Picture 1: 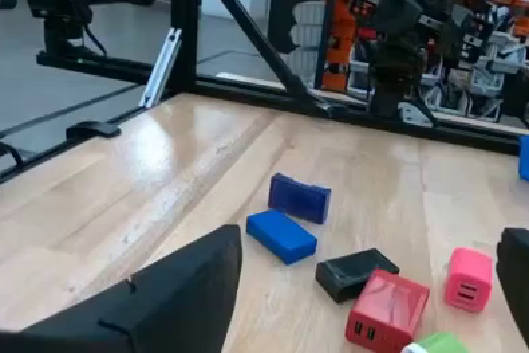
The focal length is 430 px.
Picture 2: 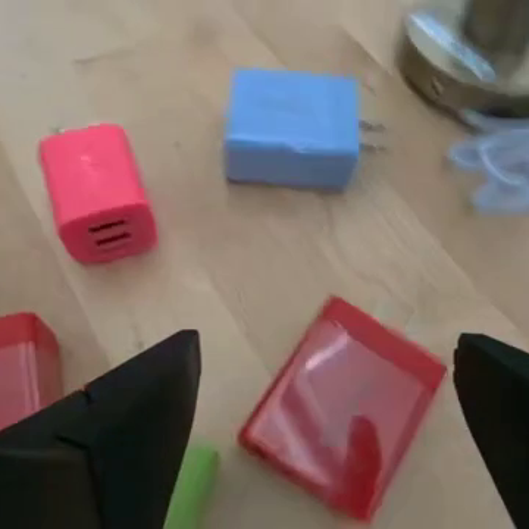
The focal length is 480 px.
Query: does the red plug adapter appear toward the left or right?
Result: left
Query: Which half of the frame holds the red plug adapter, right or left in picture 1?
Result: right
